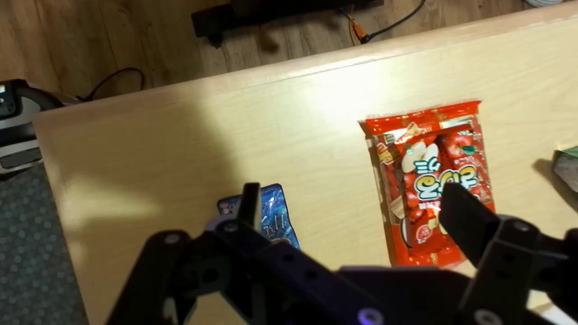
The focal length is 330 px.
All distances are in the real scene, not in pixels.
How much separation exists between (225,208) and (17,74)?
3.833 ft

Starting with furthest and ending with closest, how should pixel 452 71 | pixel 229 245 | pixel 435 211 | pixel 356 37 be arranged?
pixel 356 37 → pixel 452 71 → pixel 435 211 → pixel 229 245

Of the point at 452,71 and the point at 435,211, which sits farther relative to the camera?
the point at 452,71

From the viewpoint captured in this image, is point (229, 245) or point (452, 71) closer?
point (229, 245)

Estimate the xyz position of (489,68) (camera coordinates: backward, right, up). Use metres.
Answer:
(-0.438, 0.261, 0.125)

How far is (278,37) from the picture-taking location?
118.6 cm

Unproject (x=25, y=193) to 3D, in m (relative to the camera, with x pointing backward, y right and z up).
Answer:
(-0.712, -0.569, -0.065)

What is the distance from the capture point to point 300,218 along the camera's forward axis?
0.423 meters

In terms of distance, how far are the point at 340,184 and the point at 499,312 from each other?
355mm

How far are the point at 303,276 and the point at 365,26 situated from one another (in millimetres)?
1267

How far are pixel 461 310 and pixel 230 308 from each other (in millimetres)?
393

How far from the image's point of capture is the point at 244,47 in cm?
118.0

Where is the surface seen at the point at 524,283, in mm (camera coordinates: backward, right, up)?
(-83, 58, -30)

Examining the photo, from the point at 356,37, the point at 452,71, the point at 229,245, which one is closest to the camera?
the point at 229,245

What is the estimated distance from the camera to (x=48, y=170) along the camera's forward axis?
40.0 centimetres

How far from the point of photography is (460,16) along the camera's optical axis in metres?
1.231

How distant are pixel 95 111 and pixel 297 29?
92.7cm

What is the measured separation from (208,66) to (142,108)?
2.703ft

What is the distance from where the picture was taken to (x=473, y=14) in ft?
4.051

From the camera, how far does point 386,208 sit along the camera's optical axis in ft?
1.407

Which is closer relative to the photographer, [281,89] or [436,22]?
[281,89]

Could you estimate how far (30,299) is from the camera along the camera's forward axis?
2.382 feet

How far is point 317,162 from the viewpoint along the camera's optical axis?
42.2 centimetres
